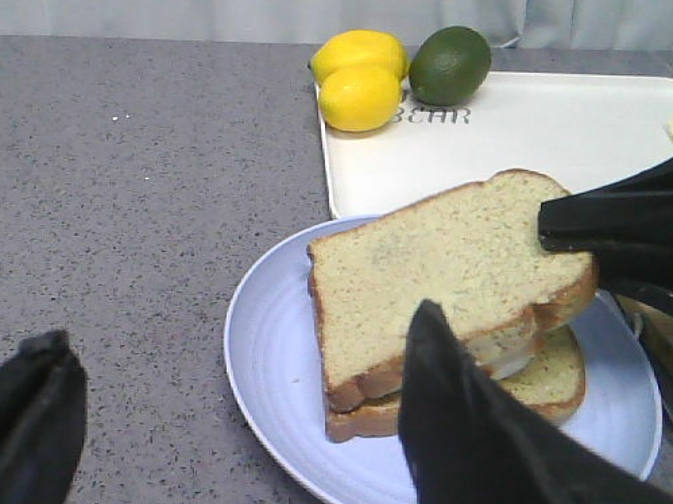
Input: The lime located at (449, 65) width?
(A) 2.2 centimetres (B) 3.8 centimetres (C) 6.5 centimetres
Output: C
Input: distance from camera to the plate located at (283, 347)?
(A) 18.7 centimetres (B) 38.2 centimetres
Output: B
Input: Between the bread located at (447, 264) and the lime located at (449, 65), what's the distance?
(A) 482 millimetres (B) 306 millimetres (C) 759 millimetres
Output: B
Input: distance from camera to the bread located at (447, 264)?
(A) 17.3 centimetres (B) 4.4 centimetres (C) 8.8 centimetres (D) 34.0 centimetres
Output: D
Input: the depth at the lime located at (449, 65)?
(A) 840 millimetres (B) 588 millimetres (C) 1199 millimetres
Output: B
